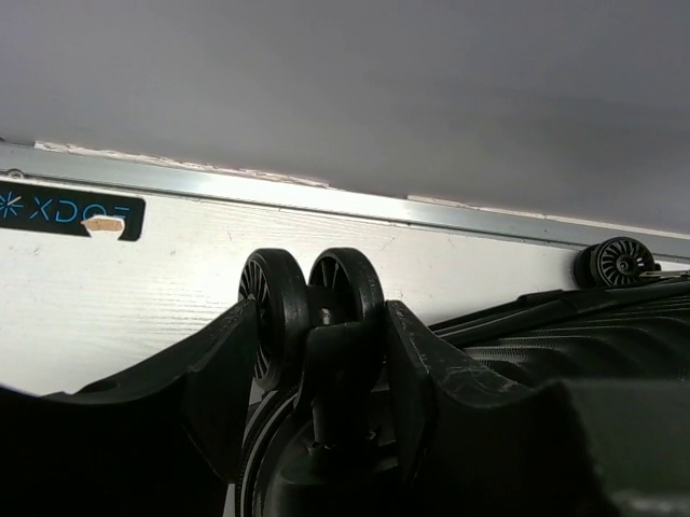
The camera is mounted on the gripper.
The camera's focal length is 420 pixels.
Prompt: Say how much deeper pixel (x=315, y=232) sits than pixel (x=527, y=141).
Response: That's about 0.050 m.

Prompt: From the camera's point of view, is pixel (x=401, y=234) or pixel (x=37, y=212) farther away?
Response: Probably pixel (x=401, y=234).

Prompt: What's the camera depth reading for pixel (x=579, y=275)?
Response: It's roughly 0.396 m from the lens.

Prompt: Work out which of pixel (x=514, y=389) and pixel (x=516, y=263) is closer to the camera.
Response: Pixel (x=514, y=389) is closer.

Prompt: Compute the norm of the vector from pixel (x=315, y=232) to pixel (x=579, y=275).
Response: Roughly 0.254 m in a straight line.

